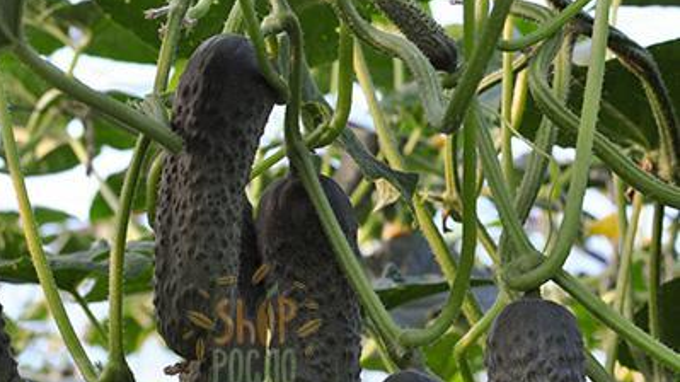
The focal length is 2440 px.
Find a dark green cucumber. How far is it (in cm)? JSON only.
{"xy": [208, 188], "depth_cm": 82.6}
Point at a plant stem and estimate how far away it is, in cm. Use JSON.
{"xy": [34, 232], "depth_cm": 91.4}
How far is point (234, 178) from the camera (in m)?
0.837
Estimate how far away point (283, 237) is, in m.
0.870
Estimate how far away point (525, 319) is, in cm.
83.7
